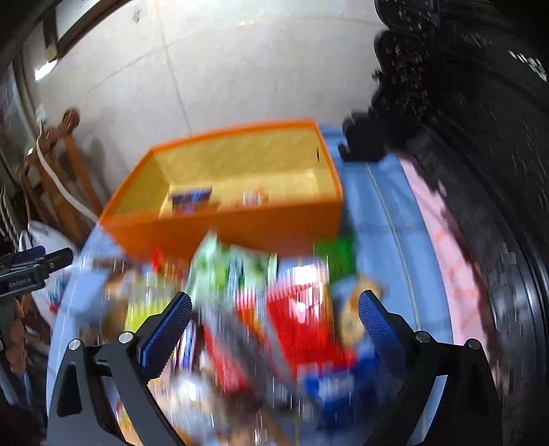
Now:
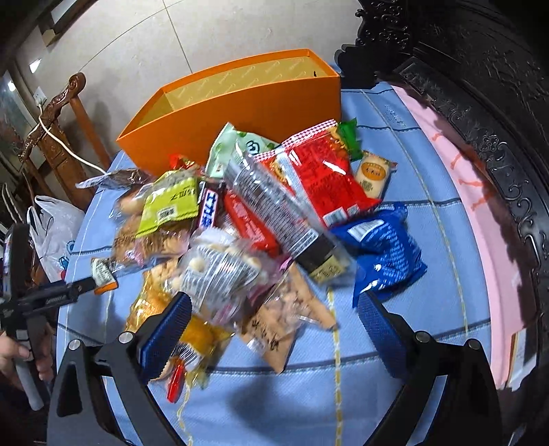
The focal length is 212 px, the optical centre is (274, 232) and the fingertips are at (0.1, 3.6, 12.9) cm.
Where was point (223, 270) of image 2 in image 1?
[199, 421]
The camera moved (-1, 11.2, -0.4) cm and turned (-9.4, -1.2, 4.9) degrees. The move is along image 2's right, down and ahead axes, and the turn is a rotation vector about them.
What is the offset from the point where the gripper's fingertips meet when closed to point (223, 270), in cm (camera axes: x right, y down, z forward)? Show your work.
Match in image 1: (199, 421)
Lens distortion: too large to triangulate
Estimated depth ≈ 14.1 cm
Right of the camera = (x - centre x) × depth / focal length = (223 - 274) × 14.1 / 212 = -3.4 cm
Down from the camera = (y - centre y) × depth / focal length = (270 - 232) × 14.1 / 212 = 2.5 cm
Offset = (right, down, depth) - fingertips = (-3.4, 2.5, 14.1) - (0.1, 3.6, 12.9) = (-3.5, -1.1, 1.2) cm
Would the fingertips close on that exact spot? maybe
